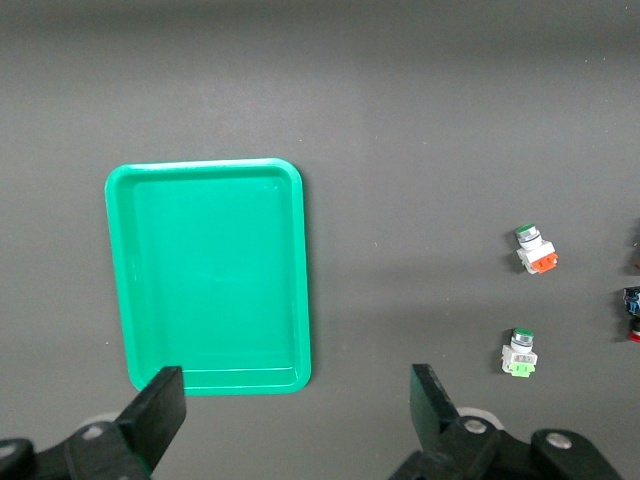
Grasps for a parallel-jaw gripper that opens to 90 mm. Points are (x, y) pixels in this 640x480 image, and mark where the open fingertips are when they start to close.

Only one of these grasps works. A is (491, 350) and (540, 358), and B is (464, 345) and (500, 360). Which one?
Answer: A

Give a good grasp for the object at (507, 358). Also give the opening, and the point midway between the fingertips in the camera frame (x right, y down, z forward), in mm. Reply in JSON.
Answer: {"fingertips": [[497, 371], [533, 325]], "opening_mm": 86, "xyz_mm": [280, 153, 562]}

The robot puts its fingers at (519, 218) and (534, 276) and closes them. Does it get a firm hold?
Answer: Yes

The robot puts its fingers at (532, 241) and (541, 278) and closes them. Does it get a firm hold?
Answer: No

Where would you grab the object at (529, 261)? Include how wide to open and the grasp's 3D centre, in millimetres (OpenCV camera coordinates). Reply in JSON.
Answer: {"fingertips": [[511, 257], [549, 236]], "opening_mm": 60, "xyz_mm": [289, 4, 537]}

